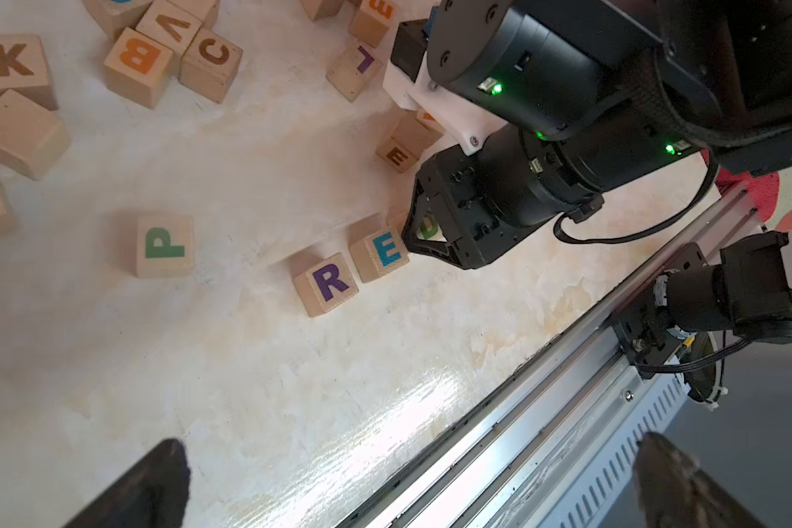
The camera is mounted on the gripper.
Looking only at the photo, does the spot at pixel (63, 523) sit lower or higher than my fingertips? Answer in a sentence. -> In the photo, the spot at pixel (63, 523) appears lower than the fingertips.
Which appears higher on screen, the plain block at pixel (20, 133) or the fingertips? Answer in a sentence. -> In the image, the plain block at pixel (20, 133) appears higher than the fingertips.
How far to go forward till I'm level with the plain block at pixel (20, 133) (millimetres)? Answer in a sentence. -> Depth-wise, along the approach, the plain block at pixel (20, 133) lies in front of the fingers by 162 mm.
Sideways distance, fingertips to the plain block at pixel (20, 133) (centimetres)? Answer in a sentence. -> Relative to the jaws, the side-to-side position of the plain block at pixel (20, 133) is 20.2 cm to the left.
